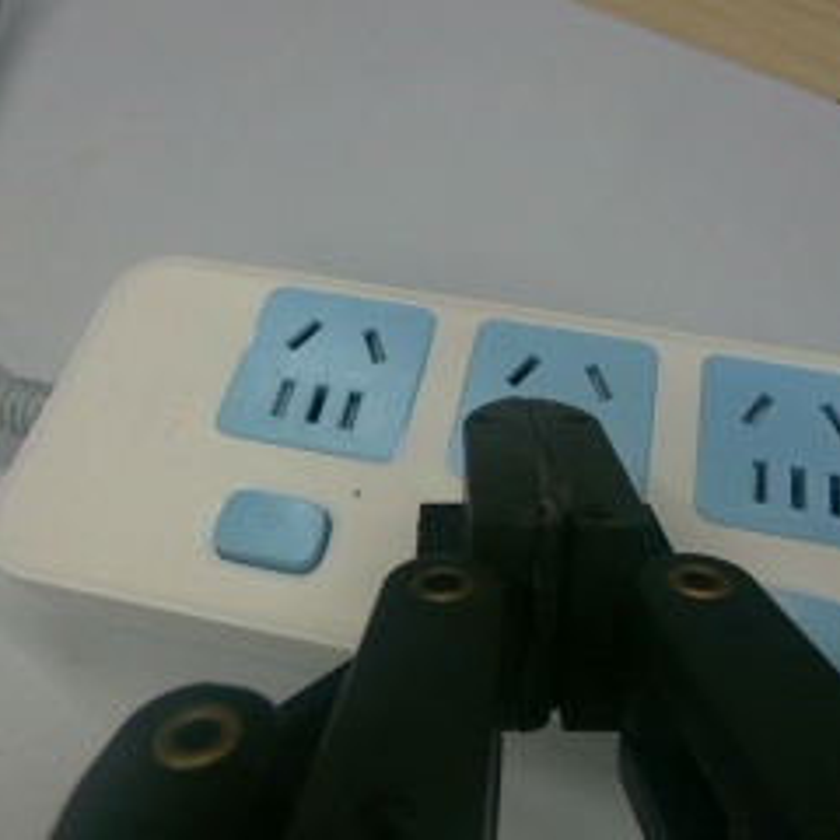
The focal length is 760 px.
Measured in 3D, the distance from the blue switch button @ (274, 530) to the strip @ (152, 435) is 0.031 metres.
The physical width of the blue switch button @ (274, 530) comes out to 0.012 metres.
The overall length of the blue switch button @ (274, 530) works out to 0.018 metres.
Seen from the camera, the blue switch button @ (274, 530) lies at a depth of 0.123 metres.
